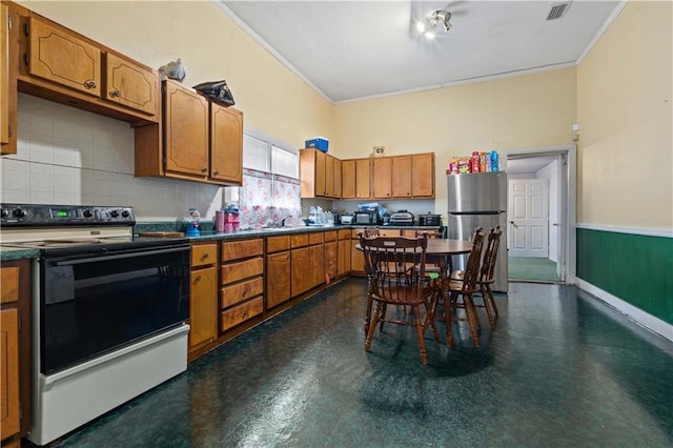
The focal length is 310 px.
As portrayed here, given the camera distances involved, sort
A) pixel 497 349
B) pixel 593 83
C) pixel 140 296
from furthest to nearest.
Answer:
1. pixel 593 83
2. pixel 497 349
3. pixel 140 296

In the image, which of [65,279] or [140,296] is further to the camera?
[140,296]

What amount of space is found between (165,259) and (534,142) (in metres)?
5.36

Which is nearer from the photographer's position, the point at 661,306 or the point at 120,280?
the point at 120,280

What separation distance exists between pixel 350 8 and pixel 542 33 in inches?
98.6

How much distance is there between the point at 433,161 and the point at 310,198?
2.17 metres

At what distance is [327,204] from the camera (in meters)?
5.99

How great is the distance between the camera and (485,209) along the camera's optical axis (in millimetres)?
4305

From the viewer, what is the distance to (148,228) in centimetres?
255

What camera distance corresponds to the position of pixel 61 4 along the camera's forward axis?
6.68 ft

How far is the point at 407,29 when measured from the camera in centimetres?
375

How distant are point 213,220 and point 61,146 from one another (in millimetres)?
1422

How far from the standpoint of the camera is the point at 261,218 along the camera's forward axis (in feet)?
13.3

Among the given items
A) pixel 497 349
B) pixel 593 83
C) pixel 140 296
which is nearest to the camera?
pixel 140 296

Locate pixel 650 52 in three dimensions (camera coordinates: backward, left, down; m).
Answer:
(-2.90, -2.96, -1.62)

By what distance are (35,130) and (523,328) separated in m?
4.08

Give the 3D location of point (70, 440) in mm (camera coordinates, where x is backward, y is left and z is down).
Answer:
(-1467, 1264, 1029)

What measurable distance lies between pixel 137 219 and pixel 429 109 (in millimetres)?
4852

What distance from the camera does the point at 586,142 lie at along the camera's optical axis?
173 inches

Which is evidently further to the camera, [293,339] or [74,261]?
[293,339]

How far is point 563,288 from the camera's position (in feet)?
14.8

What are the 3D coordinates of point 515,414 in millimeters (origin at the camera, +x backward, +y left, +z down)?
(-1658, -965, 1027)

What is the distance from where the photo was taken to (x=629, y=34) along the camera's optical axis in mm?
3254
